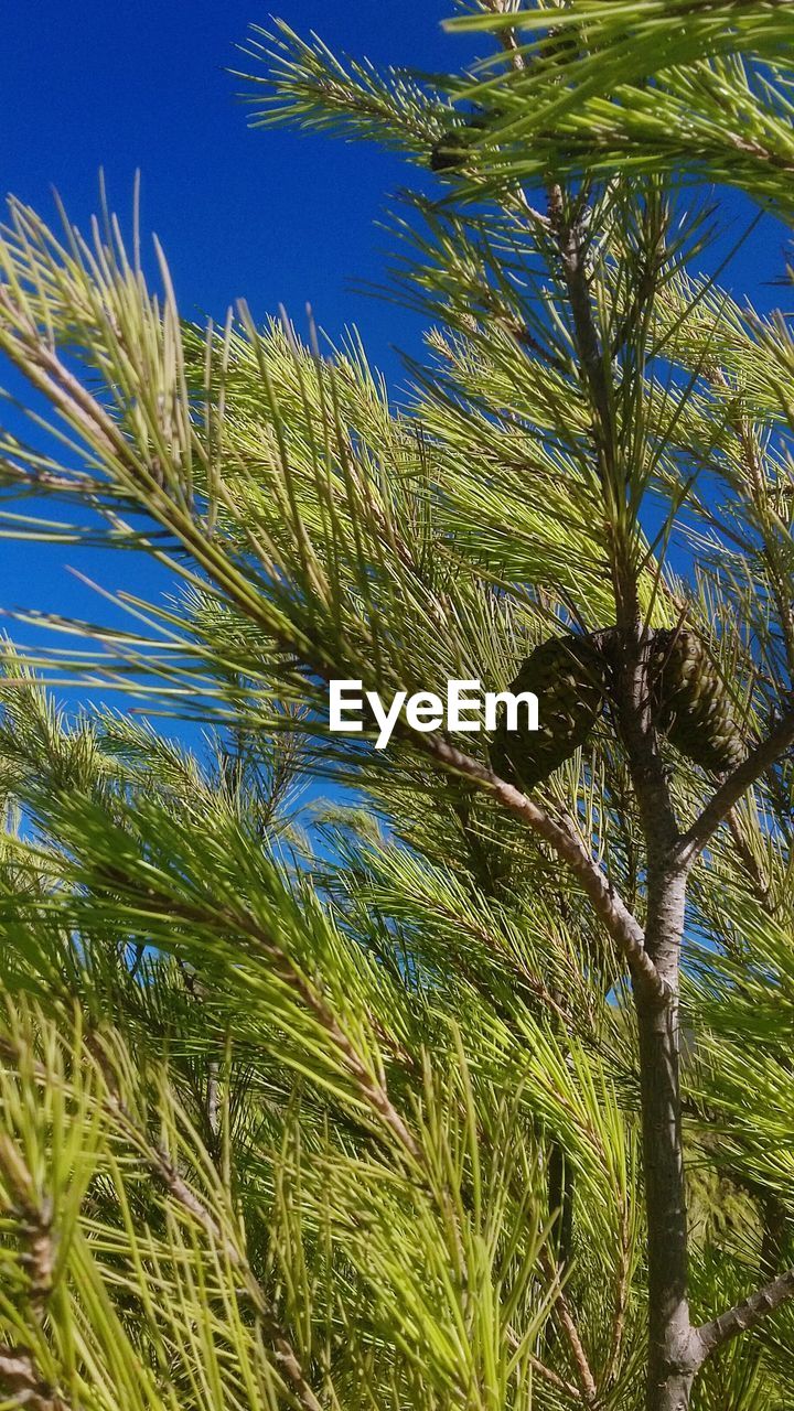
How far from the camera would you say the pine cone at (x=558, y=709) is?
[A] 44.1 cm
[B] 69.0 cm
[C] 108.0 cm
[B]
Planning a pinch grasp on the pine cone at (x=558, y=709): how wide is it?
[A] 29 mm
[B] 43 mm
[B]
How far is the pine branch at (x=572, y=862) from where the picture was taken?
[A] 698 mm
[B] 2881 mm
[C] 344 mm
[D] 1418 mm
[A]
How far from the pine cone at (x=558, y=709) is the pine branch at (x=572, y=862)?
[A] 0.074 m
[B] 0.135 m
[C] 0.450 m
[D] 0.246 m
[A]
